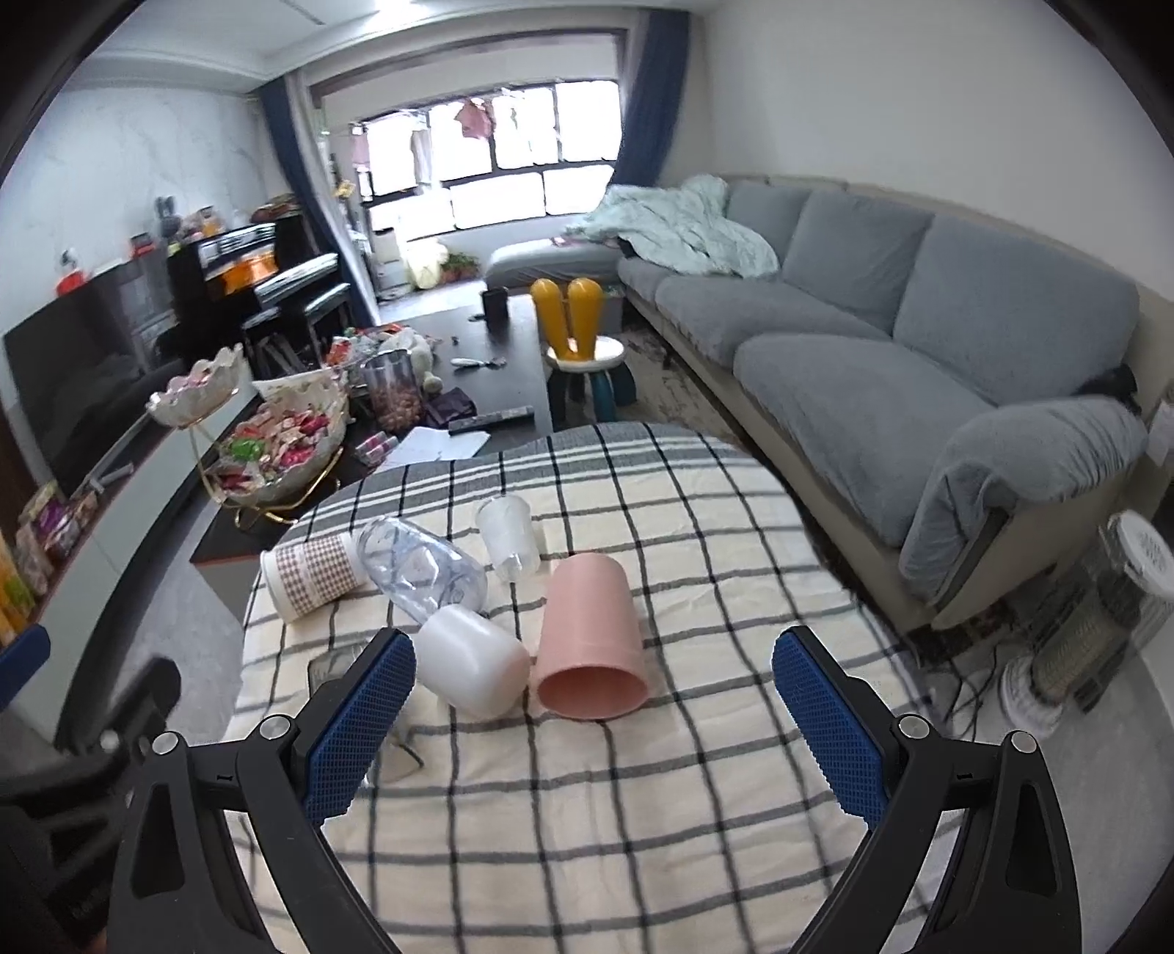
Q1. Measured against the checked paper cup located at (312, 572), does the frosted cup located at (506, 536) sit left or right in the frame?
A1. right

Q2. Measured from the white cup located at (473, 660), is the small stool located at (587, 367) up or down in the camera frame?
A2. up

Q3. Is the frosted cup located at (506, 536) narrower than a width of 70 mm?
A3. yes

